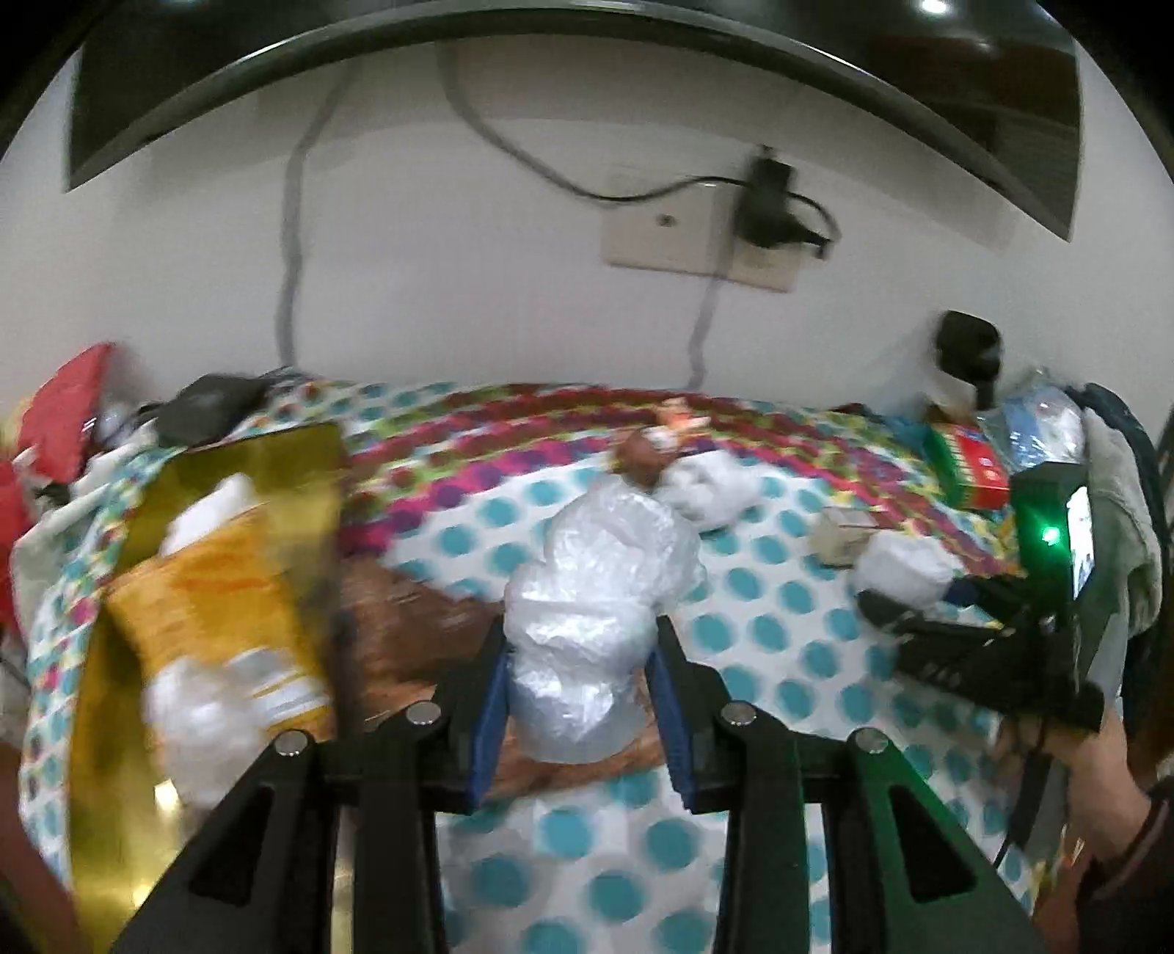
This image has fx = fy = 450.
What's the z-distance of the yellow bag seen at (x=218, y=604) from the camera? Measure in inches. Tell me briefly.
The yellow bag seen at (x=218, y=604) sits about 6 inches away.
If I'm looking through this camera, how far away is the plastic bag seen at (x=617, y=561)? Measure in inches. Tell me briefly.
I'd say 4 inches.
is the plastic bag seen at (x=617, y=561) over 2 inches wide
Write 1 for yes and 0 for no.
0
How far is the plastic bag seen at (x=617, y=561) located from the yellow bag seen at (x=218, y=604)? Measure in inches. Tell me briefly.
Best guess: 7 inches.
